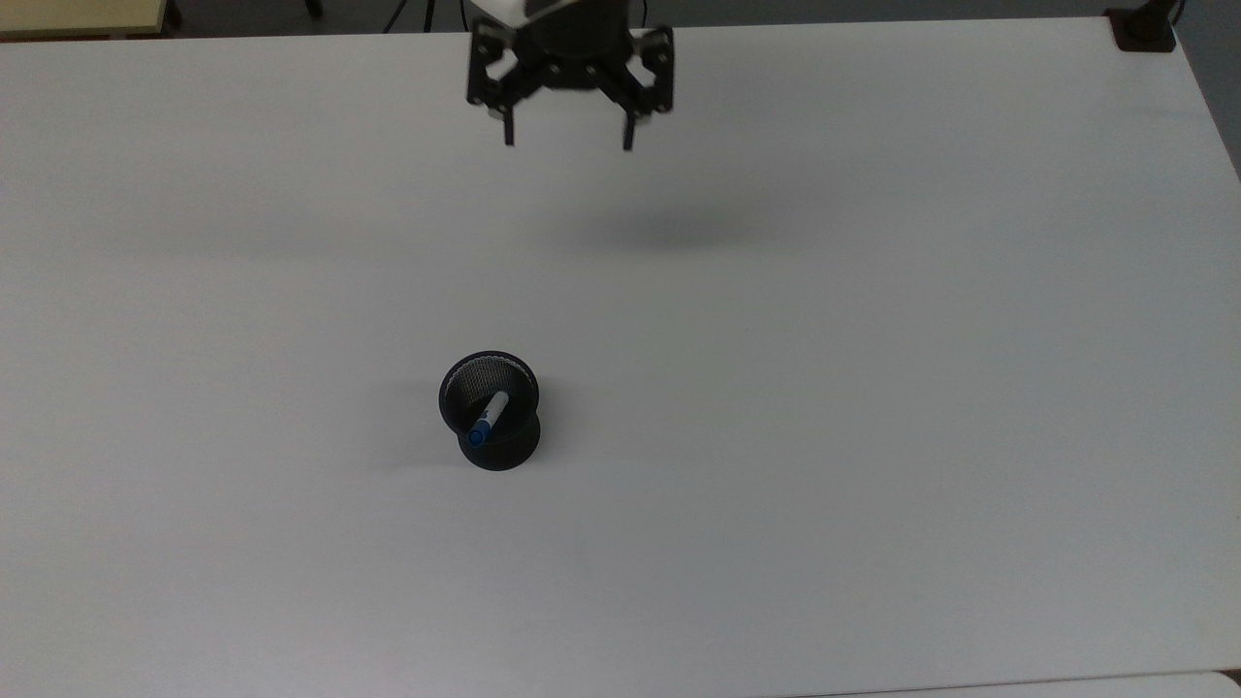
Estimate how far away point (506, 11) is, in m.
0.480
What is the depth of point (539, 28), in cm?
55.3
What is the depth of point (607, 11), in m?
0.543
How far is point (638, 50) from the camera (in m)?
0.604
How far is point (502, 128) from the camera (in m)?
0.664
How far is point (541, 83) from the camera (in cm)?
61.1
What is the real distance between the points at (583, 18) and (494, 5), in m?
0.077
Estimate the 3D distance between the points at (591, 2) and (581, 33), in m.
0.024
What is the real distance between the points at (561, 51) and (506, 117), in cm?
10.1
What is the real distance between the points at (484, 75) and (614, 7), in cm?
11.5
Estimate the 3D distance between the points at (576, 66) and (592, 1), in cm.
7.7
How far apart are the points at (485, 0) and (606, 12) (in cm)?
9.0
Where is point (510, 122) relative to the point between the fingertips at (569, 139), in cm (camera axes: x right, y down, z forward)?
-4.3, -0.5, -3.2
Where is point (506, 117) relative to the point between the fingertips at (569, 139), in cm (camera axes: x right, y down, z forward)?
-4.5, -0.7, -3.6
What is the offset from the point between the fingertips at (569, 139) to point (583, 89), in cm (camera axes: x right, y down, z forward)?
1.3, -2.1, -6.0
